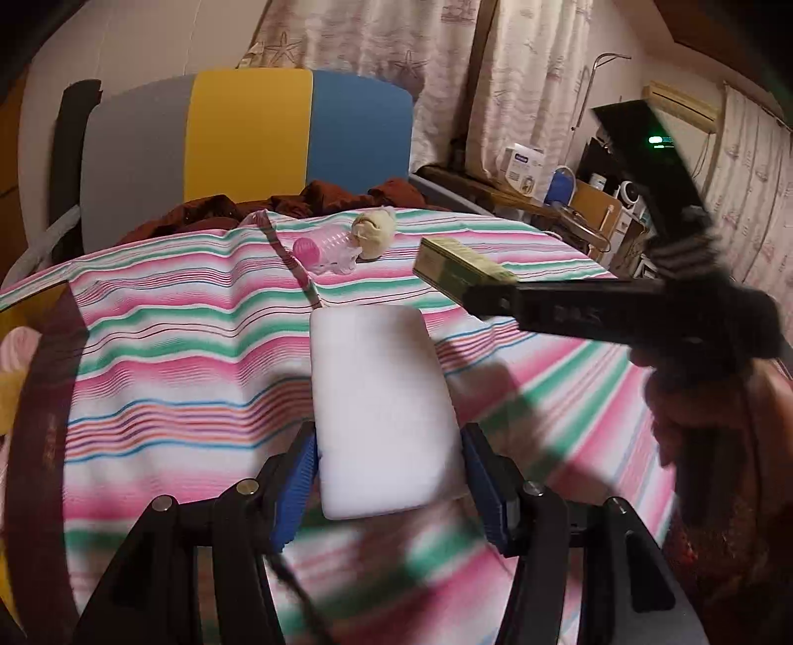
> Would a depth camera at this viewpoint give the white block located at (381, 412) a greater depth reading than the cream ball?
no
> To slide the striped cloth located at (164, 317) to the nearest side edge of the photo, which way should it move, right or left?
left
